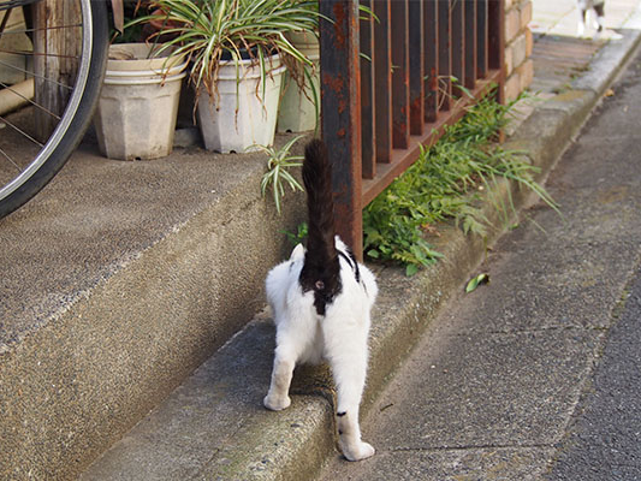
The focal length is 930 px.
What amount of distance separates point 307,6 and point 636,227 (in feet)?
5.69

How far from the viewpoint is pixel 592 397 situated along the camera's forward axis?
275 cm

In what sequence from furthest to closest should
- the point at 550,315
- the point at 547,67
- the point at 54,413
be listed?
the point at 547,67
the point at 550,315
the point at 54,413

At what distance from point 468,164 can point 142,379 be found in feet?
6.86

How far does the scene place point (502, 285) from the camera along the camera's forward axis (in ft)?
11.9

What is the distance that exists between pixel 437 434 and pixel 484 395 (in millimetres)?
265

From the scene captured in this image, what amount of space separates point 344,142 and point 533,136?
2.11 m

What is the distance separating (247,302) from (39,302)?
93 cm

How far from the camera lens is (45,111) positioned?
129 inches

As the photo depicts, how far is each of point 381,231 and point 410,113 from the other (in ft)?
2.05

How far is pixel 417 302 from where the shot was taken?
10.5ft

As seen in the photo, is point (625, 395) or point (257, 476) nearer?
point (257, 476)

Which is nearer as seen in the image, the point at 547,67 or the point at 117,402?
the point at 117,402

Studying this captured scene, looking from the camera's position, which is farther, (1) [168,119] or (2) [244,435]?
(1) [168,119]

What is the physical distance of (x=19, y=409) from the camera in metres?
1.99

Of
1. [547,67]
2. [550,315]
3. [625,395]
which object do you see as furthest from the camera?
[547,67]

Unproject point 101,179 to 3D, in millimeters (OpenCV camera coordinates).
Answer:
(-707, -196, 3002)

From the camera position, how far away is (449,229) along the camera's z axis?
145 inches

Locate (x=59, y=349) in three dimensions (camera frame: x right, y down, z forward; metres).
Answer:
(-0.59, 0.25, 2.11)

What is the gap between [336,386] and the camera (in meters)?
2.48

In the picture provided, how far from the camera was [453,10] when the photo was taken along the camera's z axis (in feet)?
13.6

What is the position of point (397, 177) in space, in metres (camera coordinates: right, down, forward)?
(0.29, -0.24, 3.55)

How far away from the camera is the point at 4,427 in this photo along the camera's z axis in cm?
195
